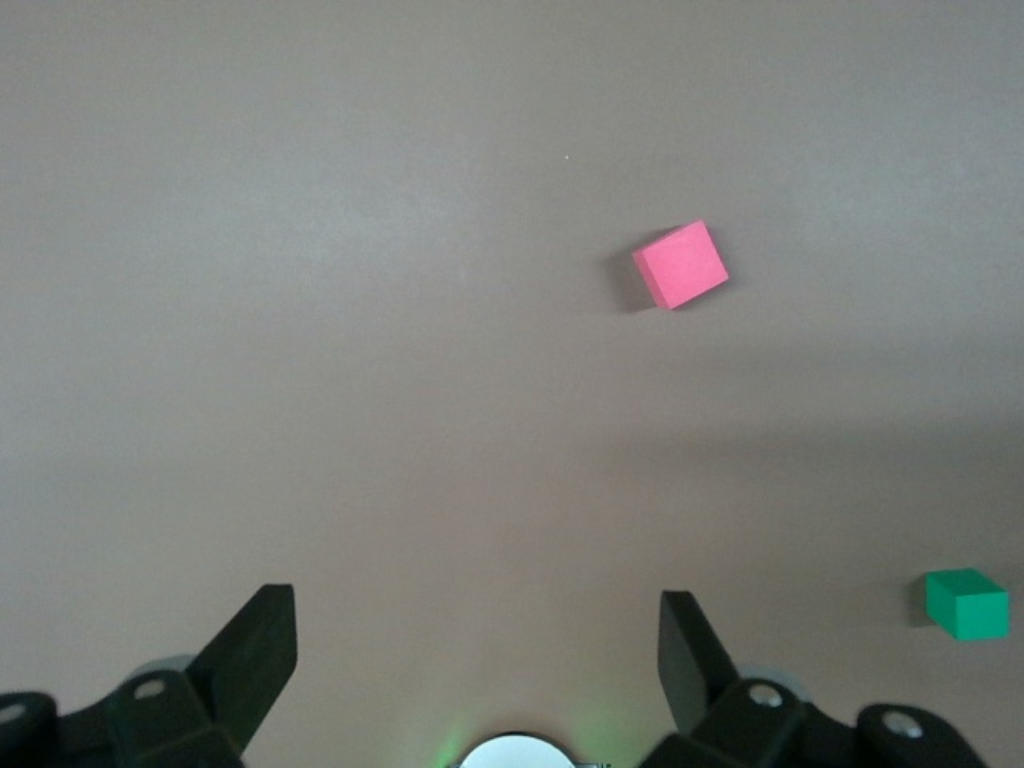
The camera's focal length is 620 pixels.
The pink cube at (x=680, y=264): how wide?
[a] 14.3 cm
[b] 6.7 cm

b

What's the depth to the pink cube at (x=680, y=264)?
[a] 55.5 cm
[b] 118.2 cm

a

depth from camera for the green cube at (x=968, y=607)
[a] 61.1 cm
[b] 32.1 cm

a

